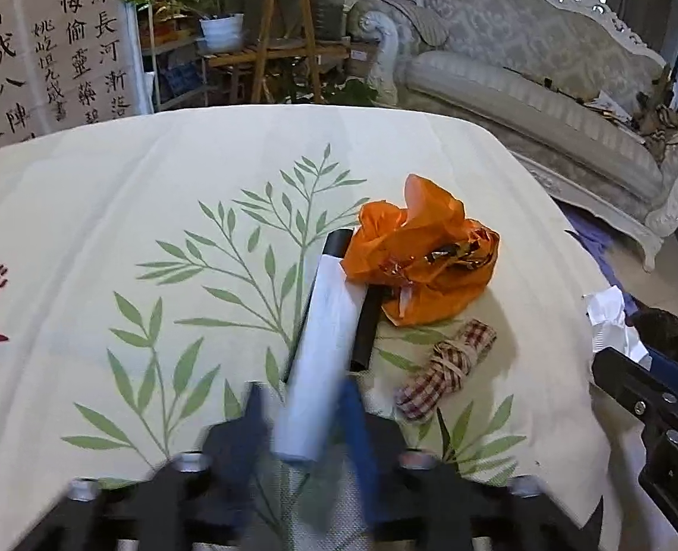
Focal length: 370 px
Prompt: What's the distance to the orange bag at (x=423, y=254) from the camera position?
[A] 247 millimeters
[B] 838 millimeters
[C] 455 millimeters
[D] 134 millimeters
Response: D

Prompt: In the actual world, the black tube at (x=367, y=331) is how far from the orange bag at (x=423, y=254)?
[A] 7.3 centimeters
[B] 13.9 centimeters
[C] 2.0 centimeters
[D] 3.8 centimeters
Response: D

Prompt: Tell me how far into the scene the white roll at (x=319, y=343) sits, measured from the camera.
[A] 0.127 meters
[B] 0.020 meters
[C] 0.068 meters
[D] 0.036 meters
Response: A

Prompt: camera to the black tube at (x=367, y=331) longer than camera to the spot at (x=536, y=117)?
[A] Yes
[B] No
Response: B

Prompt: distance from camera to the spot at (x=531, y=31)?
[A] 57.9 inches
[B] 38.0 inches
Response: A

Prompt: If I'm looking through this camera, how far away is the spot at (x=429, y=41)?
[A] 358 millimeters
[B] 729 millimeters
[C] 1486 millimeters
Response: C

